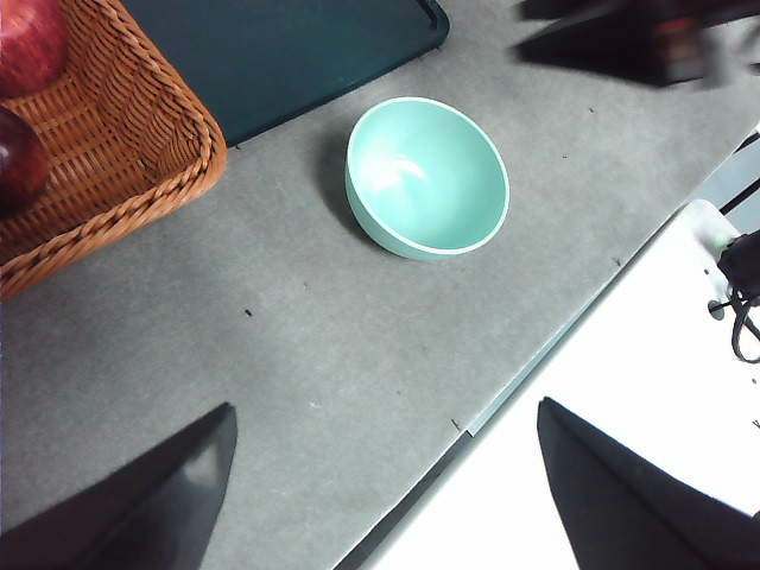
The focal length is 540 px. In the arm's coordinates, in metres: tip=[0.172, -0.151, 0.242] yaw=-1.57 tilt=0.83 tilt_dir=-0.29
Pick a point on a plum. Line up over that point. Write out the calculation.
Plum: pixel (19, 157)
Where the gripper would land: (279, 488)
Offset right in the image ≈ -0.149 m
Offset up in the image ≈ 0.148 m
Image right, in the arm's axes = (cos(yaw), sin(yaw)) = (cos(-1.57), sin(-1.57)) = (0.001, -1.000)
Image up, in the arm's axes = (-sin(yaw), cos(yaw)) = (1.000, 0.001)
Move = offset right × image right + offset up × image up = -0.149 × (0.001, -1.000) + 0.148 × (1.000, 0.001) = (0.148, 0.149) m
Goal = tip + move = (0.172, -0.151) + (0.148, 0.149) = (0.320, -0.002) m
Distance to move = √(0.148² + 0.149²) = 0.210 m
Already lined up (within 0.02 m)? 0.210 ≥ 0.02, so no
